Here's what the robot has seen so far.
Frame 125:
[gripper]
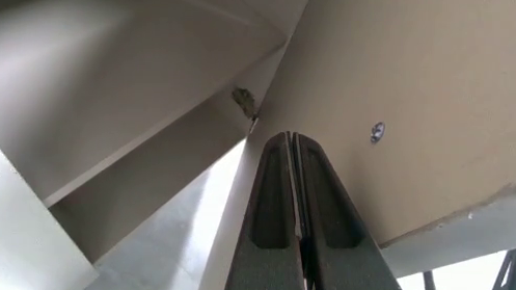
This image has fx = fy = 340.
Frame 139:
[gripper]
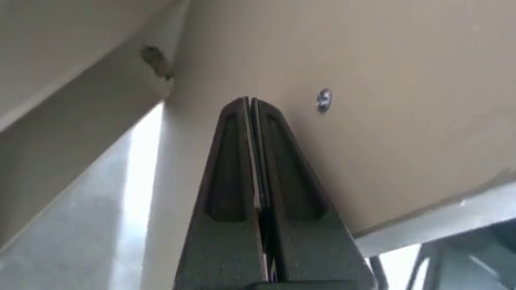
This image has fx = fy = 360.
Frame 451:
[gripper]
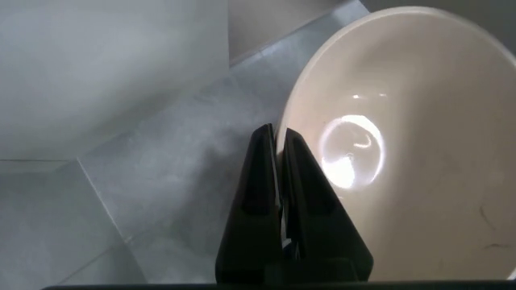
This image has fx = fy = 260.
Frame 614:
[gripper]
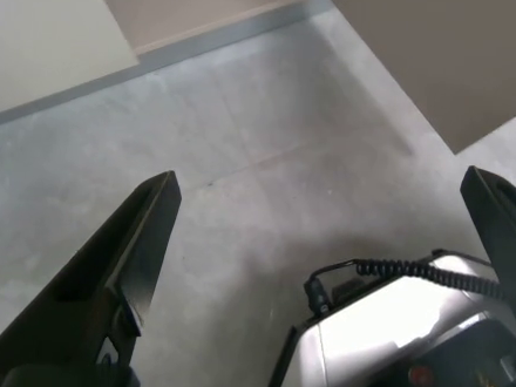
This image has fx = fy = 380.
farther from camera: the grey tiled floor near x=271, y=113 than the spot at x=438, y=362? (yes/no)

yes

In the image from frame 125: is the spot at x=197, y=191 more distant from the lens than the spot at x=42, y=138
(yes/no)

yes

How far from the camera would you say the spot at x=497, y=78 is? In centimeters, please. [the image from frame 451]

13.1

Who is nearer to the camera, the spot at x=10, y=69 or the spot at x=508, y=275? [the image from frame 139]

spot at x=10, y=69

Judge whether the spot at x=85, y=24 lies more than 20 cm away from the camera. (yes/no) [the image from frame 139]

yes

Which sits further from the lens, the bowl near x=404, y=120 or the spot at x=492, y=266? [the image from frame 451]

bowl near x=404, y=120

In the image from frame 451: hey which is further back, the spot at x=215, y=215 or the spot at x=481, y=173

spot at x=215, y=215

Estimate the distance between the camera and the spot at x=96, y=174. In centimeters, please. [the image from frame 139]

69.9

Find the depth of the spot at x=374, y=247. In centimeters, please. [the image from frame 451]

15.1

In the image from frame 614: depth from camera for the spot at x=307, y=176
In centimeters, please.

75.4

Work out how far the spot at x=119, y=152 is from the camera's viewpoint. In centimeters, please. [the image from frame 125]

35.7

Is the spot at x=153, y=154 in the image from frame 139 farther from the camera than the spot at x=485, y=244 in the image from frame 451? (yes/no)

yes

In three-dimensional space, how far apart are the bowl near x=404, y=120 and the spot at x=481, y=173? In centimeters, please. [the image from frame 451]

4.9

